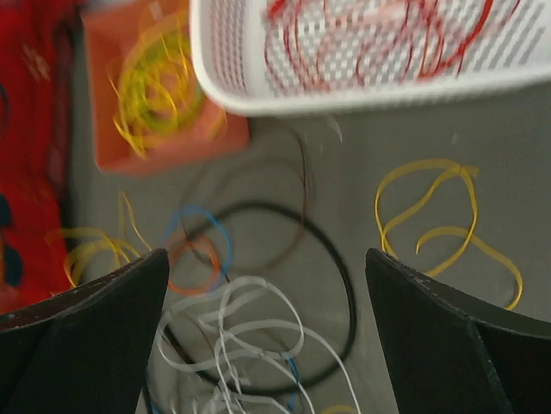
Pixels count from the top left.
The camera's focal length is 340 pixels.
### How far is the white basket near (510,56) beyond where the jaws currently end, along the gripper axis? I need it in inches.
8.7

